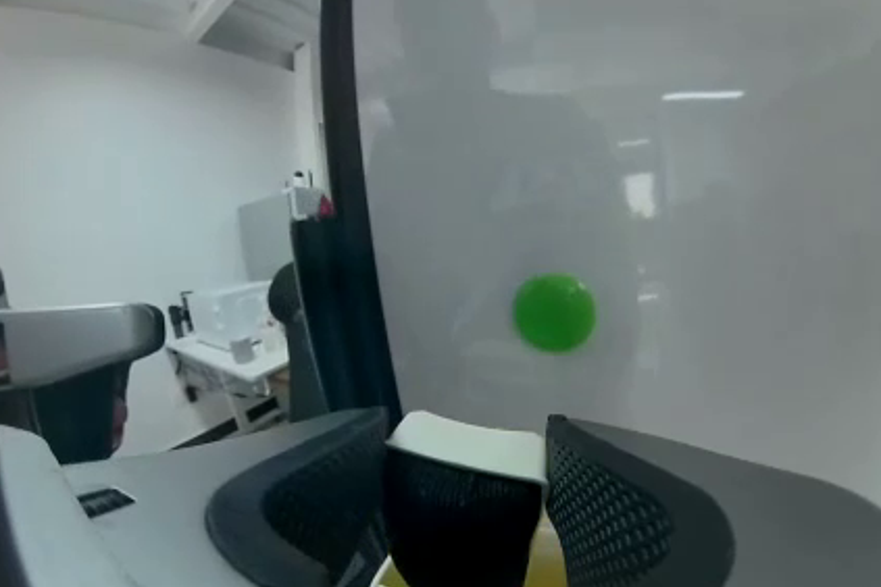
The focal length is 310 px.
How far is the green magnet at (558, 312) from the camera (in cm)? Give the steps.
Actual size ≈ 3.0 cm
Edges: (513, 312), (594, 312)
Size in the image = 594 - 513 = 81 px
Depth = focal length * actual size / size in the image = 310 * 3.0 / 81 = 11.5 cm
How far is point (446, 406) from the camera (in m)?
0.139
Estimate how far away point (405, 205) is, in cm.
13.4
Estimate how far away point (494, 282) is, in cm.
12.5
